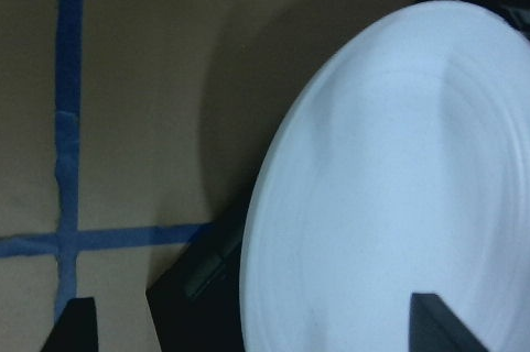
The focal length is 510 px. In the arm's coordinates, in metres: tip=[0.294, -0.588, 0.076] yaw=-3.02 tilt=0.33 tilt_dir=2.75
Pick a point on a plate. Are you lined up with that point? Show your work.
Plate: at (408, 177)
Where the gripper would land: (185, 205)
Offset right in the image ≈ 0.103 m
Offset up in the image ≈ 0.008 m
Image right, in the arm's axes = (cos(yaw), sin(yaw)) = (cos(-3.02), sin(-3.02)) = (-0.993, -0.121)
Image up, in the arm's axes = (-sin(yaw), cos(yaw)) = (0.121, -0.993)
Move = offset right × image right + offset up × image up = 0.103 × (-0.993, -0.121) + 0.008 × (0.121, -0.993) = (-0.101, -0.020) m
Target = tip + move = (0.294, -0.588) + (-0.101, -0.020) = (0.193, -0.608) m
Distance to move = √((-0.101)² + (-0.020)²) = 0.103 m
Lined up (within 0.02 m)? 0.103 ≥ 0.02, so no
